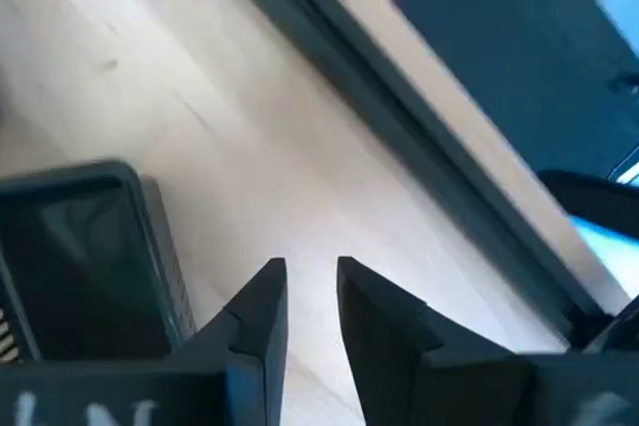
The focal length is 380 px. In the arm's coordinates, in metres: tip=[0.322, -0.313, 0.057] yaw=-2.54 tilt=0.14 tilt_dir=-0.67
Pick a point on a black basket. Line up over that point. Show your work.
Black basket: pixel (39, 278)
Spot straight below the gripper: (304, 220)
Gap right in the image ≈ -0.123 m
Gap up in the image ≈ -0.029 m
Image right, in the arm's axes = (cos(yaw), sin(yaw)) = (cos(-2.54), sin(-2.54)) = (-0.824, -0.566)
Image up, in the arm's axes = (-sin(yaw), cos(yaw)) = (0.566, -0.824)
Move = gap right · image right + gap up · image up = -0.123 · (-0.824, -0.566) + (-0.029) · (0.566, -0.824) = (0.085, 0.094) m
New position = tip + move = (0.322, -0.313) + (0.085, 0.094) = (0.407, -0.219) m
Distance to move = √(0.085² + 0.094²) = 0.127 m
Already lined up (within 0.02 m)? 0.127 ≥ 0.02, so no
